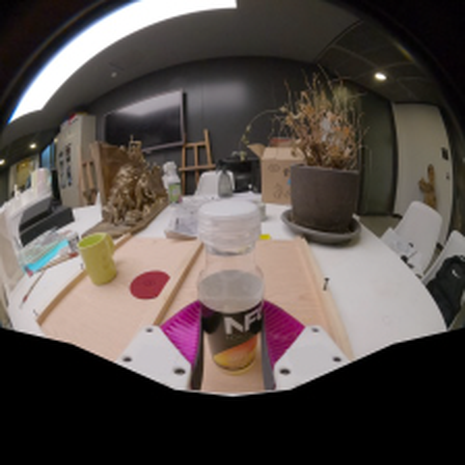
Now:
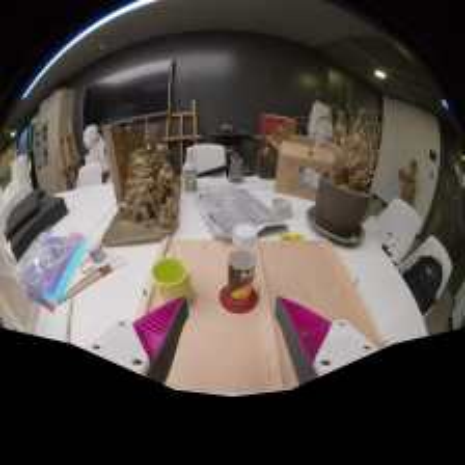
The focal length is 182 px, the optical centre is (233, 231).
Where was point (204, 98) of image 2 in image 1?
[215, 128]
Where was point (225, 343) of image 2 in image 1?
[108, 320]
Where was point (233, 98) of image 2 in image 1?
[243, 126]
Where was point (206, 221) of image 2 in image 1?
[170, 223]
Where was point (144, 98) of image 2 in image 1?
[159, 129]
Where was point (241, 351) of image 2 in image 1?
[115, 333]
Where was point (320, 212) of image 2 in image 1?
[294, 206]
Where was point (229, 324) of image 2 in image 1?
[123, 305]
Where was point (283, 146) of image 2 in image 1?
[266, 152]
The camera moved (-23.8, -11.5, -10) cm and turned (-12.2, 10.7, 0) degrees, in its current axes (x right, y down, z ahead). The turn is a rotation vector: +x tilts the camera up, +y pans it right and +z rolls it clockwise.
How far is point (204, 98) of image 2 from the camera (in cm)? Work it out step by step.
Match in image 1: (215, 128)
Lens distortion: too large to triangulate
Depth by eye ≈ 187.5 cm
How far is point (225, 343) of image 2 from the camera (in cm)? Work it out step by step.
Match in image 1: (108, 320)
Lens distortion: too large to triangulate
Depth by eye ≈ 30.8 cm
